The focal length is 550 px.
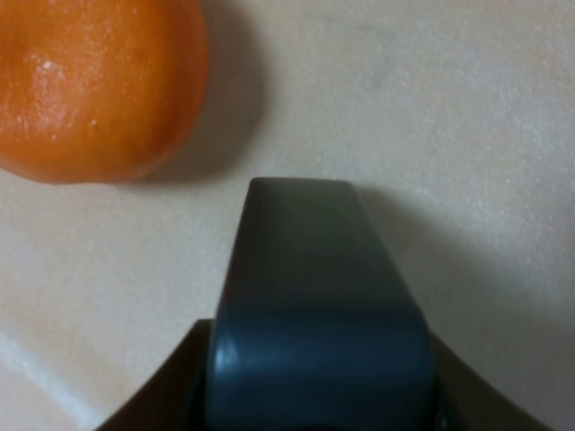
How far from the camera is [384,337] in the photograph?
0.280ft

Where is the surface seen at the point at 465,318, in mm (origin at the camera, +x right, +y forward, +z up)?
(64, 201, -37)

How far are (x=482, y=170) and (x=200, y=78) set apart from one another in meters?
0.10

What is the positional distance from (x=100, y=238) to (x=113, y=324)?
0.108 feet

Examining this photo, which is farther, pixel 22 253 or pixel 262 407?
pixel 22 253

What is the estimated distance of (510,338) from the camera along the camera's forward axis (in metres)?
0.20

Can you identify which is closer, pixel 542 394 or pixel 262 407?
pixel 262 407

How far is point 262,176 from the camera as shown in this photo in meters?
0.19

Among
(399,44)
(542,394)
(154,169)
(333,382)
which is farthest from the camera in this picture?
(542,394)

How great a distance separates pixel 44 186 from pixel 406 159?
0.13 meters

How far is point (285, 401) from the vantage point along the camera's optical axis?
8.4cm

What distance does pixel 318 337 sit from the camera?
0.276 ft

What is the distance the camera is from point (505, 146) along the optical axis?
0.618ft

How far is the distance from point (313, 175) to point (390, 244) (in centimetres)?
3.7

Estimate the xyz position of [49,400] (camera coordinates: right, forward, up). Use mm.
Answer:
(-91, 211, -70)

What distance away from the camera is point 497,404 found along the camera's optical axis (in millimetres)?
81

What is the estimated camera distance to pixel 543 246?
0.20m

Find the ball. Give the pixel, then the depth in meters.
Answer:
(90, 81), 0.135 meters
